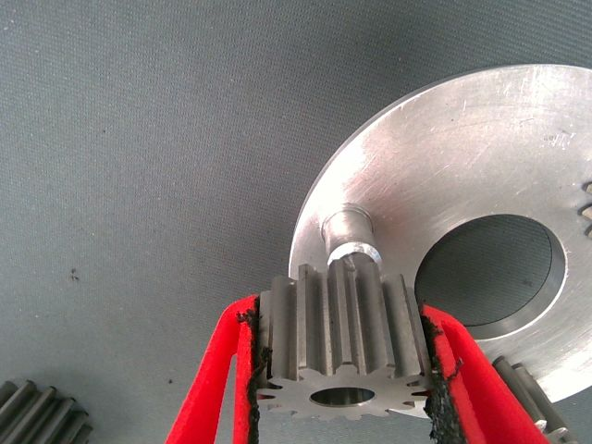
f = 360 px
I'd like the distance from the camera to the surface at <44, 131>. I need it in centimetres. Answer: 11.4 cm
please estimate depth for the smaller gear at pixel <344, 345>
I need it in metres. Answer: 0.073 m
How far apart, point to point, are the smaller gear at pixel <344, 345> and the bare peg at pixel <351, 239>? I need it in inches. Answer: 1.4 in
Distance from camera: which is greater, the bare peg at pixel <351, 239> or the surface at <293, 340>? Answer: the bare peg at pixel <351, 239>
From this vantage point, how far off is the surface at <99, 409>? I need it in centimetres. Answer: 16.3 cm
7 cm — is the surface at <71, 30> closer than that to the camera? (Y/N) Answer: N
